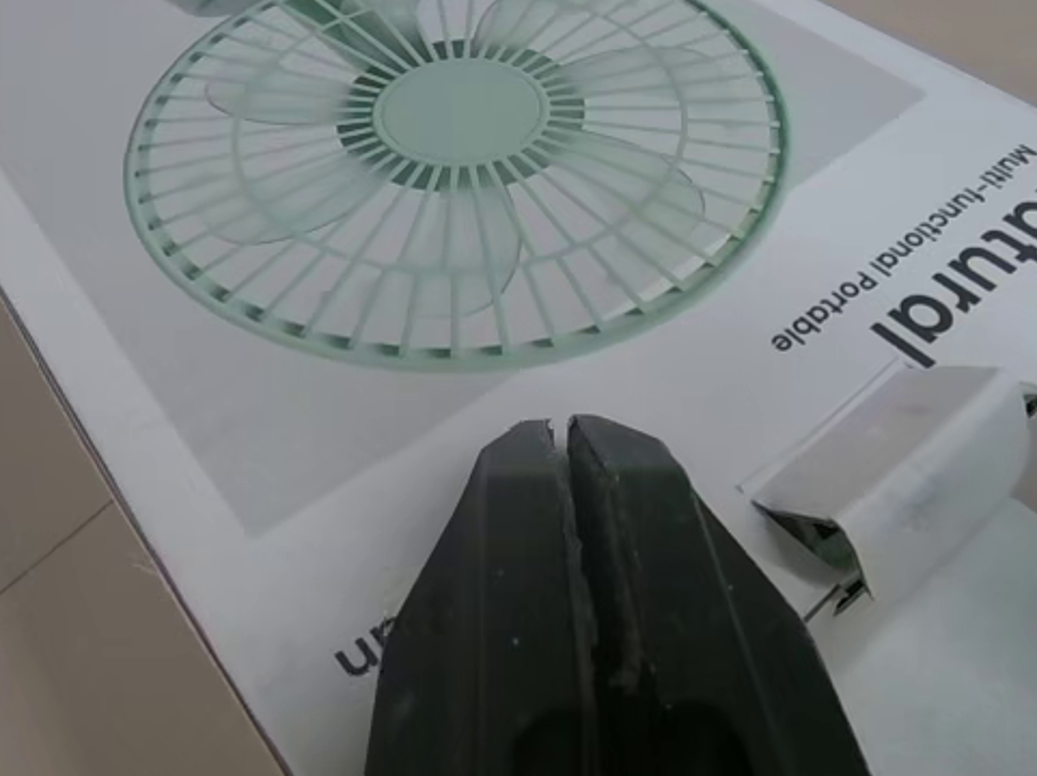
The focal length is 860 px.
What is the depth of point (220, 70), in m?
0.148
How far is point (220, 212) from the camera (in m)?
0.127
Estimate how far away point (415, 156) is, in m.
0.133
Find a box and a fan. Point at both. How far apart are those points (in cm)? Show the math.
Box: at (596, 169), depth ≈ 13.1 cm
Fan: at (486, 158), depth ≈ 13.2 cm
Offset in the image plane ≈ 1.7 cm
Depth offset = 13.2 - 13.1 = 0.1 cm
Distance = √(offset in the image plane² + depth offset²) = √(1.7² + 0.1²) = 1.7 cm
